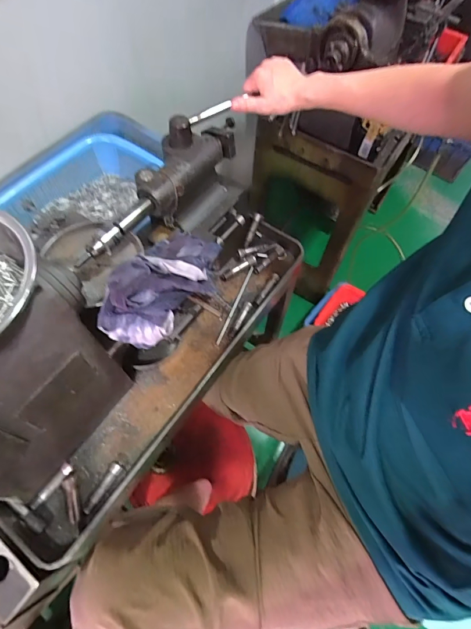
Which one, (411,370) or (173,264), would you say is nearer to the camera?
(411,370)

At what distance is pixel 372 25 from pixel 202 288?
710mm

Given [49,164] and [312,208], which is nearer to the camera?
[49,164]

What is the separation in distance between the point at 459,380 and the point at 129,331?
34.7 cm

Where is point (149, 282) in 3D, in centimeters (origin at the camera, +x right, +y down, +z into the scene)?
(-10.4, -3.8, 41.5)

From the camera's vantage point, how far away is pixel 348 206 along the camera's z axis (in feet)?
3.295

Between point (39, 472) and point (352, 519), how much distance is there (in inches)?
16.80

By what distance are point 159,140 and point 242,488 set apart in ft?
2.675

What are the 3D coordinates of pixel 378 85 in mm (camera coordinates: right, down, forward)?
(182, -291, 436)

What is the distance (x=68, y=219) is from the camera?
1.812ft

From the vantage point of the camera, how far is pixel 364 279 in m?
1.640

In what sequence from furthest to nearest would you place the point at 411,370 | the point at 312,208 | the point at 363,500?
the point at 312,208 → the point at 363,500 → the point at 411,370

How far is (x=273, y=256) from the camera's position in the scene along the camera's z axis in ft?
2.402

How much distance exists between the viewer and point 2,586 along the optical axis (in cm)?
45.4

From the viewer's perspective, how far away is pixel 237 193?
0.637m

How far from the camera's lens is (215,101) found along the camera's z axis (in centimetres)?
139.1

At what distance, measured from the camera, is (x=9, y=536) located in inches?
18.68

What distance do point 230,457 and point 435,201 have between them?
159.7 centimetres

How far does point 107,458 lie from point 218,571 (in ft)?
0.875

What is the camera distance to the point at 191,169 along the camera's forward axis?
1.665 feet

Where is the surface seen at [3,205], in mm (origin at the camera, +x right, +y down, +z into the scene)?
(-425, -199, 630)

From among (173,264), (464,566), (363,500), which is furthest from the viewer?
(173,264)

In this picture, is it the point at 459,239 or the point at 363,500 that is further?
the point at 363,500
